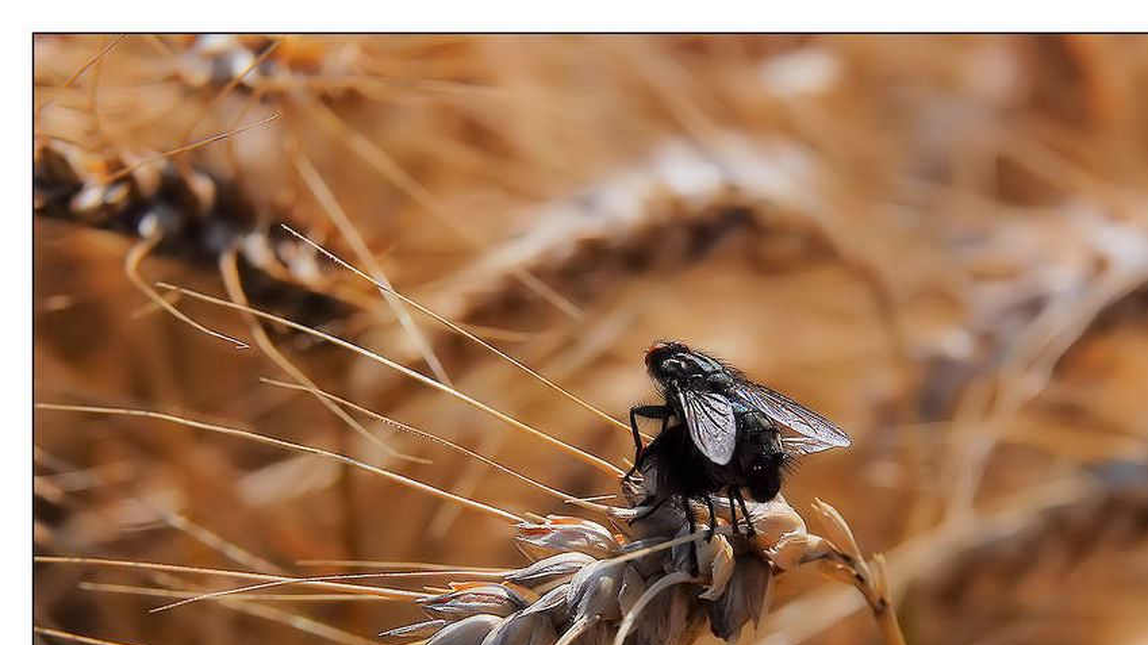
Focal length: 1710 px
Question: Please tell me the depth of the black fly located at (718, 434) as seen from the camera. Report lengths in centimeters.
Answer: The depth is 8.5 cm.

